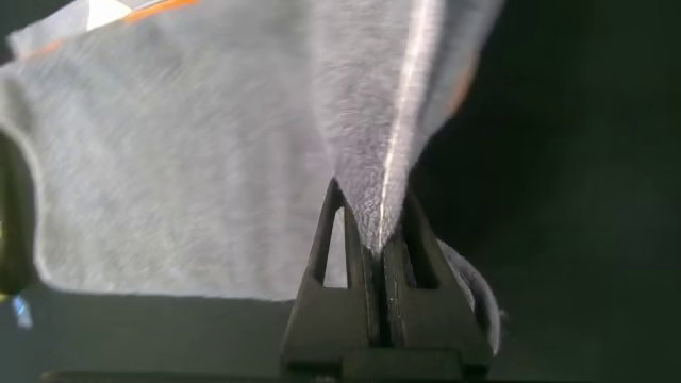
> In this picture, how far from the camera is the spot at pixel (279, 129)? Answer in a sentence.
The camera is separated from the spot at pixel (279, 129) by 18.2 cm.
> In this picture, how far from the camera is the spot at pixel (486, 273)? Answer in a sentence.
The camera is separated from the spot at pixel (486, 273) by 16.5 cm.
> In this picture, how far from the camera is the grey towel at (192, 160)? Answer in a sentence.
The camera is separated from the grey towel at (192, 160) by 20.3 cm.
> In this picture, how far from the camera is the spot at pixel (445, 237)? Answer in a sentence.
The camera is separated from the spot at pixel (445, 237) by 16.9 cm.
> In this picture, how far from the camera is the spot at pixel (143, 298)? Answer in a sentence.
The camera is separated from the spot at pixel (143, 298) by 25.0 cm.
> In this picture, how far from the camera is the spot at pixel (570, 317)? Answer in a sentence.
The camera is separated from the spot at pixel (570, 317) by 15.6 cm.
